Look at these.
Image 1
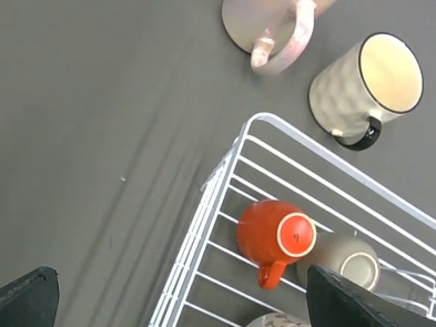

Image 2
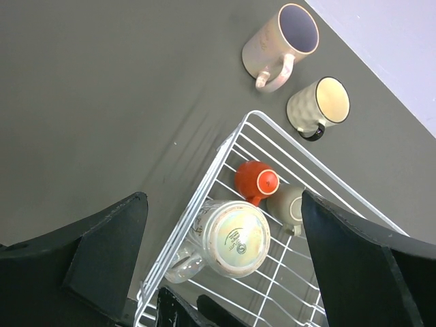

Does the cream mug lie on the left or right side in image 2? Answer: Right.
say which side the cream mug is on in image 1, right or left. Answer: Right.
